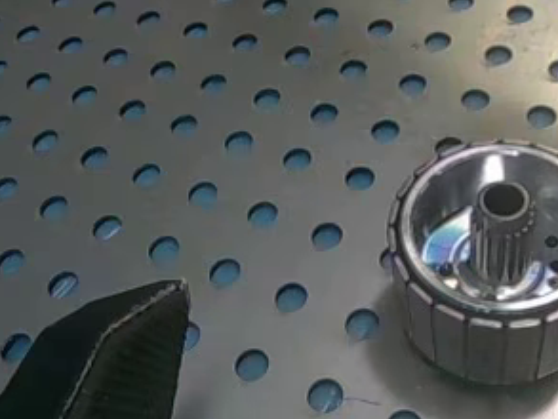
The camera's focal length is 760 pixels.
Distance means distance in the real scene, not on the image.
Operator: Measure the straight-line distance from pixel [478, 139] to pixel [442, 261]. A rough figure will do.
Robot: About 5cm apart.
Operator: How far back from the lens is pixel [40, 286]? A rough figure will do.
Robot: Close to 15cm.
Operator: Please tell me the depth of pixel [160, 199] as seen from the camera. A rough figure will do.
Robot: I'd say 16cm.
Operator: What depth does the camera see pixel [10, 134] at? A rough figure will do.
Robot: Around 18cm.
Operator: between pixel [467, 303] and pixel [478, 139] which is further from camera
Robot: Pixel [478, 139], by depth.
Operator: I want the depth gap: how far behind pixel [442, 261] is pixel [315, 109]? A rough figure will do.
Robot: That's about 6cm.
